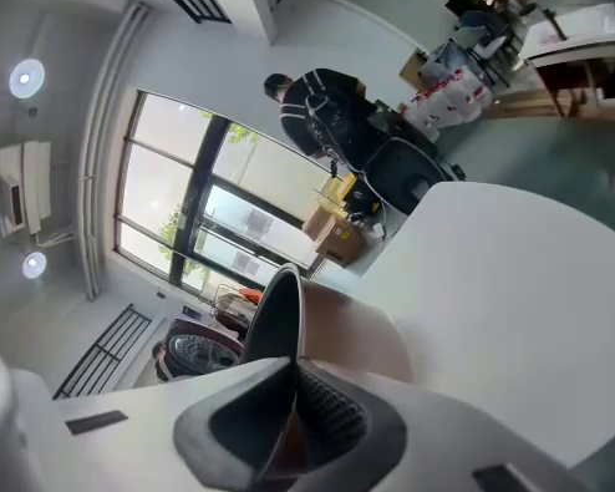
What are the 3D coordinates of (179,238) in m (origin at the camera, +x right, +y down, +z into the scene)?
(-2.439, -0.194, 3.189)

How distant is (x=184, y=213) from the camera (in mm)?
3014

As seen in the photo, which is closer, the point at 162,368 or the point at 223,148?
the point at 162,368

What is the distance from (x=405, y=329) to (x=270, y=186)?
291.6 centimetres

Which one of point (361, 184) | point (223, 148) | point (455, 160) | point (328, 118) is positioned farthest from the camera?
point (223, 148)

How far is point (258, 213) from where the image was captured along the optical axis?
3088 mm

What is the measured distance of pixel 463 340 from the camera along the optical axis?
0.700ft

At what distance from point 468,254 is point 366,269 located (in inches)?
71.17

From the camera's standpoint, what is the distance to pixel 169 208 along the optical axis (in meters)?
3.004

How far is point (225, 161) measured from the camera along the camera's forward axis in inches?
108.49

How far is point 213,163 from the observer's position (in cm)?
274.3

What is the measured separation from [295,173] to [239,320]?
2685 millimetres

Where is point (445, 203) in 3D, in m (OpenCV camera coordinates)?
(0.333, -0.110, 0.404)

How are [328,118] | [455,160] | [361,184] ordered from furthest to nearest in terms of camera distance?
[361,184] > [455,160] > [328,118]

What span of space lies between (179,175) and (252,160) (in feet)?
4.319

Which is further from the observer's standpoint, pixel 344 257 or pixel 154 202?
pixel 154 202

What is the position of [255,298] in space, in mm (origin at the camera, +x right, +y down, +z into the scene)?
(-926, 927, 3192)

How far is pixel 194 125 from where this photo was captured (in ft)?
8.123

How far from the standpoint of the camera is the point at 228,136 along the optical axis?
2607mm

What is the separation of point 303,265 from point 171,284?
2982mm

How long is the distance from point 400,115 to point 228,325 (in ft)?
13.239

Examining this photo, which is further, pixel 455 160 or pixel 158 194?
pixel 158 194

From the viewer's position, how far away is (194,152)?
8.689ft
